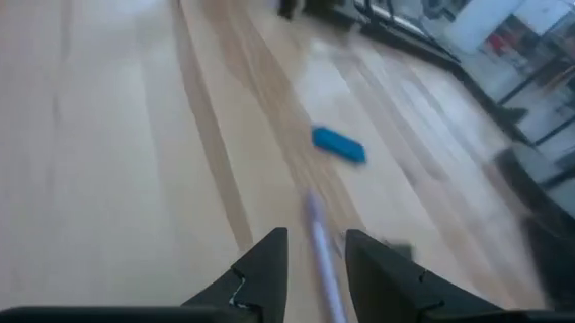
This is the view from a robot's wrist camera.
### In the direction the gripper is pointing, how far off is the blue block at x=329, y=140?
Close to 159 mm.

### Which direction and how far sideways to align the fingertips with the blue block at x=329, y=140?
Something like 23 mm right.

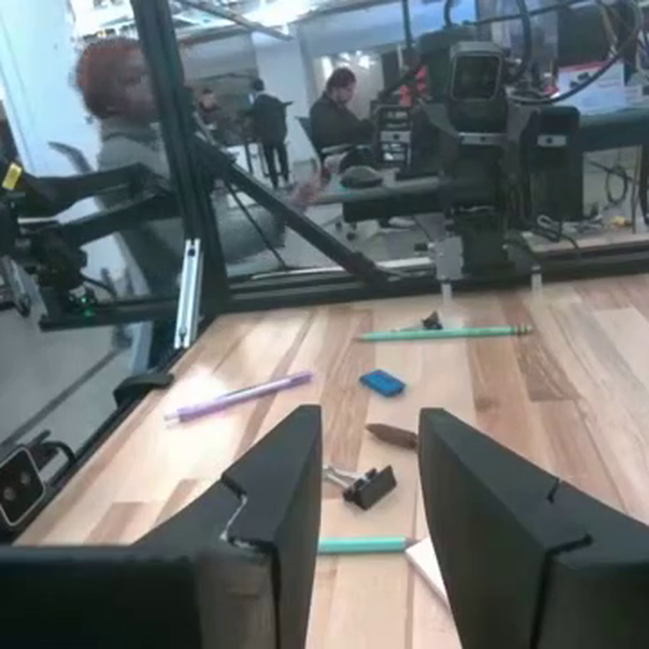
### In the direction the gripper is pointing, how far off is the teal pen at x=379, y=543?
Close to 180 mm.

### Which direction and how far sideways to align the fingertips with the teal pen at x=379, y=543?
Something like 27 mm right.

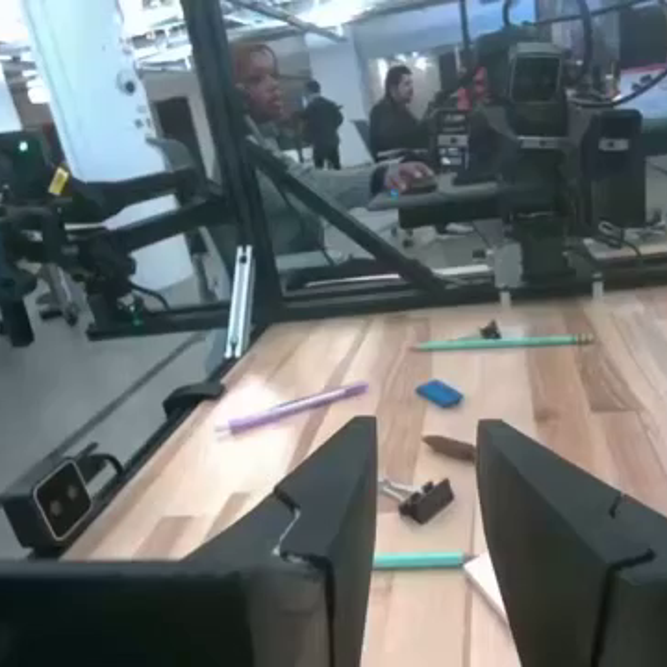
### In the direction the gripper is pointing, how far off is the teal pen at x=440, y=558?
Close to 179 mm.

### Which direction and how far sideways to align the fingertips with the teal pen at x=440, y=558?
Something like 29 mm right.

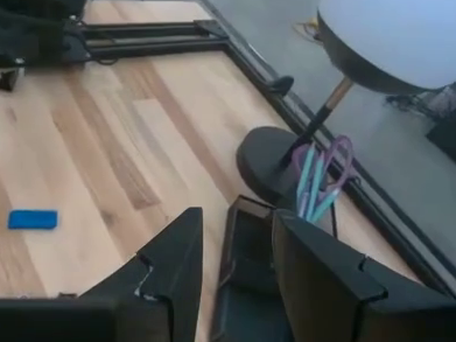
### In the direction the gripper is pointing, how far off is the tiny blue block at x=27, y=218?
Close to 272 mm.

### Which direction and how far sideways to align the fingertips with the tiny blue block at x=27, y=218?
Something like 206 mm left.

